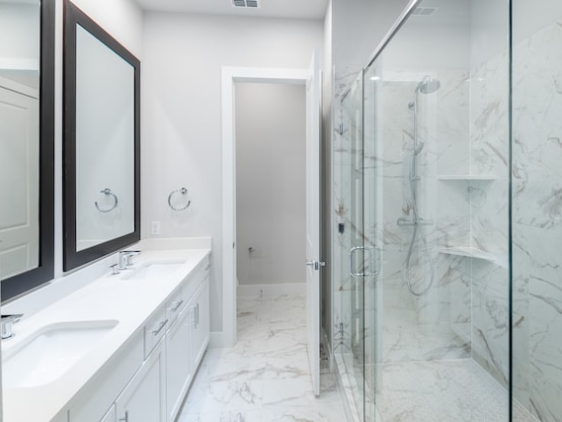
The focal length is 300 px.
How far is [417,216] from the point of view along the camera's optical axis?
1.45m

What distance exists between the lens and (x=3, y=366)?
100 cm

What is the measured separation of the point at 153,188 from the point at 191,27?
1419mm

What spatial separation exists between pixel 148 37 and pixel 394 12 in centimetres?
202

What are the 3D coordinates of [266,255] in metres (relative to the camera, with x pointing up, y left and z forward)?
(-0.58, 0.19, 3.88)

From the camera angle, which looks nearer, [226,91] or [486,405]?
[486,405]

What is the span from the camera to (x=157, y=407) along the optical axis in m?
1.40

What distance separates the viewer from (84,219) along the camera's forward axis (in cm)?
174

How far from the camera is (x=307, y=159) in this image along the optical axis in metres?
2.40

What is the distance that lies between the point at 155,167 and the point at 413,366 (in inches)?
91.4

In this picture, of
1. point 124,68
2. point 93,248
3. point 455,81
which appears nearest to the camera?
point 455,81

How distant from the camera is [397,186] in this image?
1.53 m

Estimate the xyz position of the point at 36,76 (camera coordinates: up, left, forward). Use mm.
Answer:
(612, 1117, 1367)

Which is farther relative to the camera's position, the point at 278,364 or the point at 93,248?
the point at 278,364

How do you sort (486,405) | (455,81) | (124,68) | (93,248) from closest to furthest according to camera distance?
(486,405) < (455,81) < (93,248) < (124,68)

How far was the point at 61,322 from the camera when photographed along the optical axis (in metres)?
1.22

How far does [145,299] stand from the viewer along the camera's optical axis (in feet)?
4.67

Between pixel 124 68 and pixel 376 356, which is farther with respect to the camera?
pixel 124 68

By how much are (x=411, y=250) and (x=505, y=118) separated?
72cm

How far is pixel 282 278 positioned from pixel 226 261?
4.80 ft

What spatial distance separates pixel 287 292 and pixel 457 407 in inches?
110

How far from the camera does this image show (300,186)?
12.7 ft

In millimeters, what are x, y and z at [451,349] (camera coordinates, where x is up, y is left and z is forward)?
(-652, -805, 1409)
